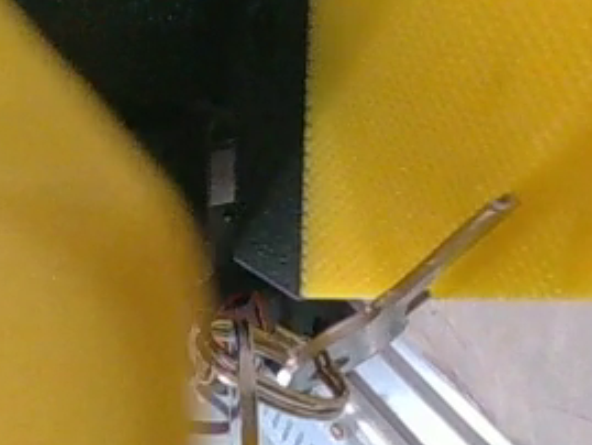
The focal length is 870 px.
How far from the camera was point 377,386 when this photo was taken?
1.505 ft

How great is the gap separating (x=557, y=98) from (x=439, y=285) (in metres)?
0.024

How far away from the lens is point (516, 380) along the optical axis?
391mm

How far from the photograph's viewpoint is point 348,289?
103 millimetres

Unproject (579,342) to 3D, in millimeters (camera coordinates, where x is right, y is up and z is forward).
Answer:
(117, -50, 365)

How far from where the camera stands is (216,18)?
0.380 ft

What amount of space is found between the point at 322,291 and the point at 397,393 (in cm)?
35.3

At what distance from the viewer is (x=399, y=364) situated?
44.4 cm

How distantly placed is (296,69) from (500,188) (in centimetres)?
3.3

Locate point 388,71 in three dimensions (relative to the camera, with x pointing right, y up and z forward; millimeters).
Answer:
(9, 15, 90)

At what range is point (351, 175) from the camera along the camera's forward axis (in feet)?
0.322

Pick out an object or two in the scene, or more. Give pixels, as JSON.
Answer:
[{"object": "wire ring", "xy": [258, 366]}]

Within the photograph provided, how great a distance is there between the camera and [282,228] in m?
0.111

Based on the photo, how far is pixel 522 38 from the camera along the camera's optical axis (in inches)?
2.93

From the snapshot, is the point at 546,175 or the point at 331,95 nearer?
the point at 546,175

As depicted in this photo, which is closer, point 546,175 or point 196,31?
point 546,175
